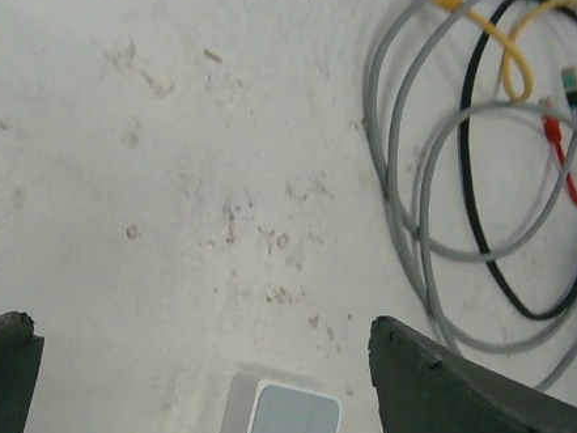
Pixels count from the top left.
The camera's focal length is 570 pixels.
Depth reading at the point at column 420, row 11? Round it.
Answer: Around 45 centimetres
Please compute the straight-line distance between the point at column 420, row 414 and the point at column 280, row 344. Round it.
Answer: Around 23 centimetres
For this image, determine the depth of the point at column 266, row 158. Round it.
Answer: Around 34 centimetres
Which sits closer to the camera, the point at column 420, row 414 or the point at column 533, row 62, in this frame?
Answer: The point at column 420, row 414
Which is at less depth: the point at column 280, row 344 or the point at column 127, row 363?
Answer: The point at column 127, row 363
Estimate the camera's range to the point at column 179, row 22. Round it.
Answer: Around 30 centimetres
